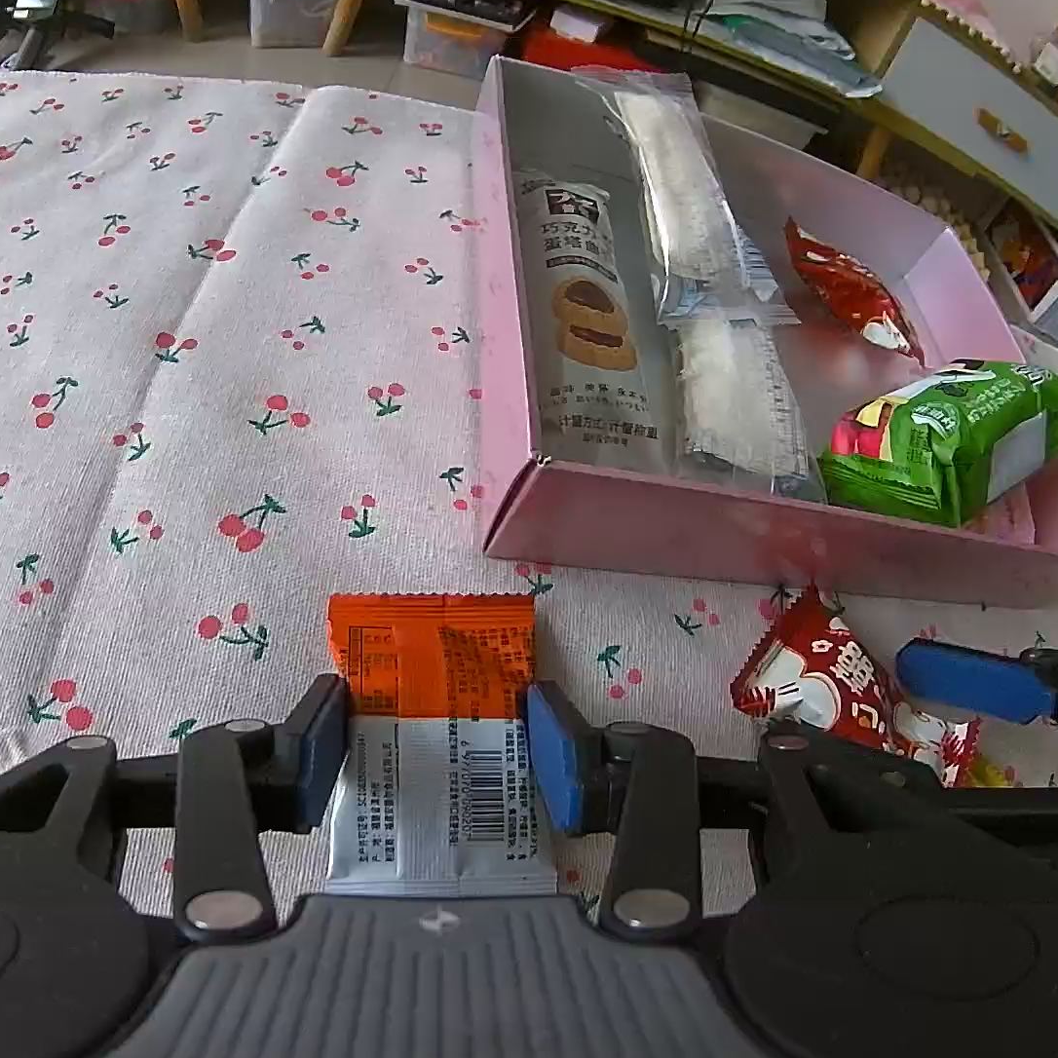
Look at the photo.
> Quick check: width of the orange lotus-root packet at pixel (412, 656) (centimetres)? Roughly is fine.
about 3 centimetres
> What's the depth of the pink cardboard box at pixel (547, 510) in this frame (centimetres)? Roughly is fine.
about 16 centimetres
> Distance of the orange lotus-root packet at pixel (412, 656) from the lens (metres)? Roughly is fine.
about 0.16 metres
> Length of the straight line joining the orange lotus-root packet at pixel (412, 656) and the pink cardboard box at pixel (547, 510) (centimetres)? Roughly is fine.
about 4 centimetres
